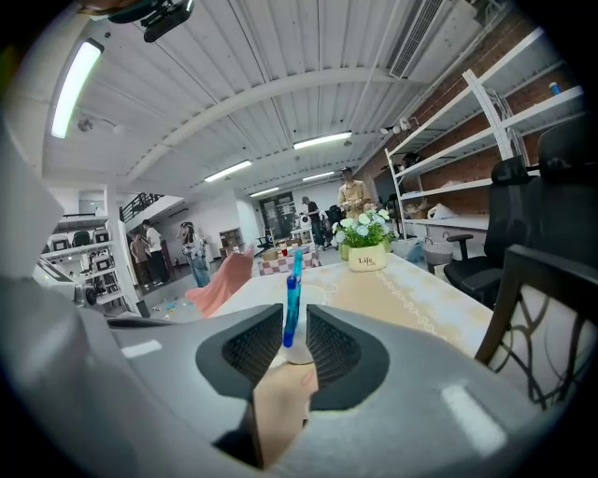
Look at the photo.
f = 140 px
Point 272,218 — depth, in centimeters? Estimated at 478.8 centimeters.
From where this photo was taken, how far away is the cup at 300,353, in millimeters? Estimated at 148 millimeters.
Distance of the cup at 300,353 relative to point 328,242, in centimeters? Roughly 410.2 centimeters.
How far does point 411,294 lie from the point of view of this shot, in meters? Close to 0.233 meters.
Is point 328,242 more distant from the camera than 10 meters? No.
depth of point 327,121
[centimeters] Roughly 240.8 centimeters from the viewpoint.
